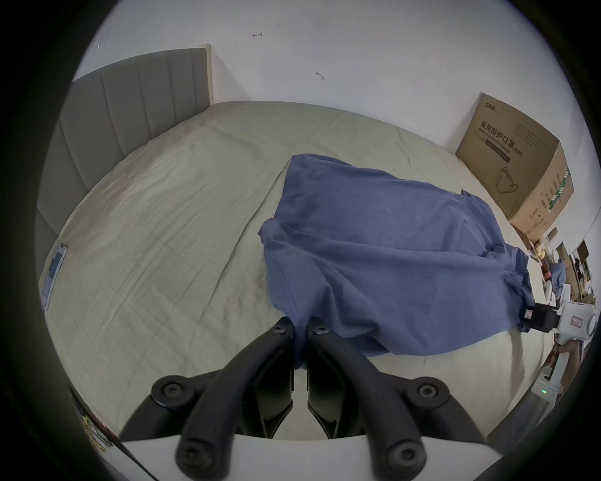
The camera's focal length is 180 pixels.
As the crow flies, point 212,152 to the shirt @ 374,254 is 378 mm.
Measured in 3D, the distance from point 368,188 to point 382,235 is 100 mm.
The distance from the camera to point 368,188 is 279 mm.
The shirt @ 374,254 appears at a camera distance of 194 mm.
